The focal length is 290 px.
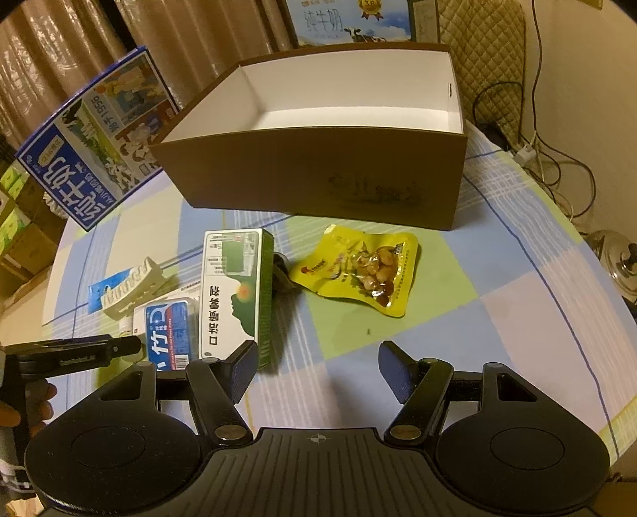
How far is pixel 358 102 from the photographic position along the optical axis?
426 mm

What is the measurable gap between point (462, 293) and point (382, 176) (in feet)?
0.42

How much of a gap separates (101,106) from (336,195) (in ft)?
1.34

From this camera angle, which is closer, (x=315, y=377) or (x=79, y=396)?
(x=315, y=377)

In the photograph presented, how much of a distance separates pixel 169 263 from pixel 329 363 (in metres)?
0.25

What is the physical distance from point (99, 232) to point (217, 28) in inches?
49.56

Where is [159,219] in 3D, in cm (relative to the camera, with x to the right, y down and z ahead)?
(-24.2, -8.5, 40.4)

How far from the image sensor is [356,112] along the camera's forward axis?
427mm

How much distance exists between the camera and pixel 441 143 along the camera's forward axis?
19.7cm

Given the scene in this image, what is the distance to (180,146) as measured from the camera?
280mm

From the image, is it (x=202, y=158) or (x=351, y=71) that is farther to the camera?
(x=351, y=71)

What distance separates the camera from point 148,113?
1.261 ft

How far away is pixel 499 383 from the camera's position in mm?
74

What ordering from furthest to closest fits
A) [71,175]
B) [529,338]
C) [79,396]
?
1. [71,175]
2. [79,396]
3. [529,338]

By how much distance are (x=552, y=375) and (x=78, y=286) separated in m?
0.64

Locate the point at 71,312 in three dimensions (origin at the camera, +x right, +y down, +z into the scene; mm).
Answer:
(-401, 60, 359)

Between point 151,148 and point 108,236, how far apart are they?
22.6 centimetres

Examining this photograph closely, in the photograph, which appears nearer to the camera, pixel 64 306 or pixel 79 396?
pixel 79 396

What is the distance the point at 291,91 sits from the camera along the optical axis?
0.44 m

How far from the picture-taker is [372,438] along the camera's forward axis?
0.06m

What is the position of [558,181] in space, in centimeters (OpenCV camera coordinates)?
(71.7, -28.0, 64.2)

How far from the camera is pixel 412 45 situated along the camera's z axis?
307mm

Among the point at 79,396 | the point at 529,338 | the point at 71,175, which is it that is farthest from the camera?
the point at 71,175
